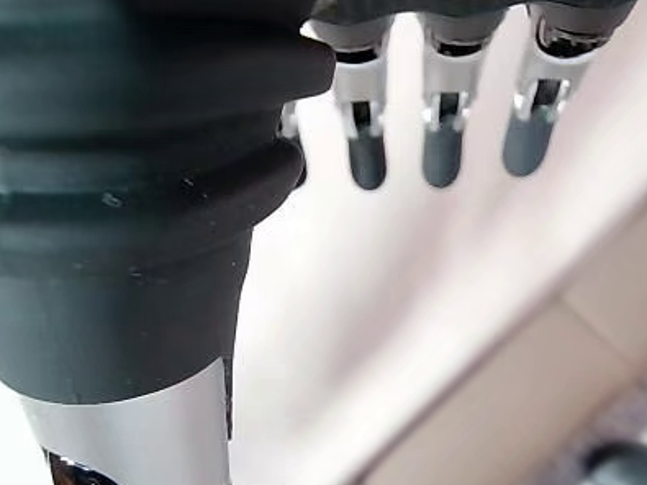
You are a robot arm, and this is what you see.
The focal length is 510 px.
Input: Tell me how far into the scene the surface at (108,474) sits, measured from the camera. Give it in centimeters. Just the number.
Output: 6.6
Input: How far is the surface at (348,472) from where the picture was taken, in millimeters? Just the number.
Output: 385
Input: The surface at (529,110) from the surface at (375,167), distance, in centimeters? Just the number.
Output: 5.4
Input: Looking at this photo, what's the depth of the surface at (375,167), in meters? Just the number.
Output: 0.190
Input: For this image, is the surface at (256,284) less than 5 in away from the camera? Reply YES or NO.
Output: NO
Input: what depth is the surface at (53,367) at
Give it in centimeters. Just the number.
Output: 5.9
